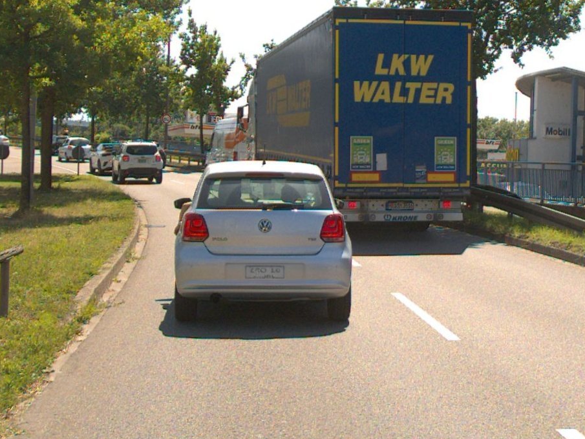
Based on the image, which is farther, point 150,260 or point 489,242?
point 489,242

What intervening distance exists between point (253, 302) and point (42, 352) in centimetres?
209

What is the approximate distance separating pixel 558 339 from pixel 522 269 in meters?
5.41

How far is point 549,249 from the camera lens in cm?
1656

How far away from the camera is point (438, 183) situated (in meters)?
18.7

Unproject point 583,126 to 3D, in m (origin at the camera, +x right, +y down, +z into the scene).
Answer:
(14.00, -4.25, 49.42)

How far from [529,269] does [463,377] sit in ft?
24.1

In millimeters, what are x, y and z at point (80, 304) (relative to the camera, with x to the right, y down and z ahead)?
(-2056, 781, 10342)

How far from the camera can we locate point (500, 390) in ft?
22.9

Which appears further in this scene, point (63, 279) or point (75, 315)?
point (63, 279)

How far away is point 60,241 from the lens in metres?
16.2

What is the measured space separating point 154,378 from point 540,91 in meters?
44.1

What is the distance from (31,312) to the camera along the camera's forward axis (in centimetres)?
955

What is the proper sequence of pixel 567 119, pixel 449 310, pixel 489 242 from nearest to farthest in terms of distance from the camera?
pixel 449 310, pixel 489 242, pixel 567 119

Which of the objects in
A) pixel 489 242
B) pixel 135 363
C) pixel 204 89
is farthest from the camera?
pixel 204 89

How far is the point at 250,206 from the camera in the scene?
10.6 meters

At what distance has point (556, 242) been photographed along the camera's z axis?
16.5 meters

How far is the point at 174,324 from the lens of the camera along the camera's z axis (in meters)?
9.68

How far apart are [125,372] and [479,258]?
9.02m

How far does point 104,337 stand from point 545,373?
3741 millimetres

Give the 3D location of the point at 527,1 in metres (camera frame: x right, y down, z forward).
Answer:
(5.81, -5.12, 25.25)

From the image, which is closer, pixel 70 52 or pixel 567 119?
pixel 70 52

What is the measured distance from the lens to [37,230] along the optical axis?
18950mm
